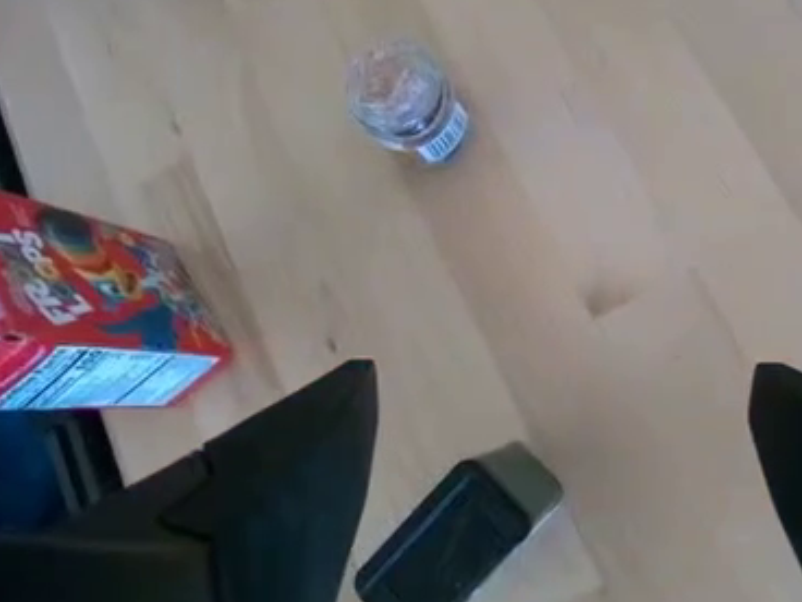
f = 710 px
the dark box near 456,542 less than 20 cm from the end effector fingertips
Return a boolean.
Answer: True
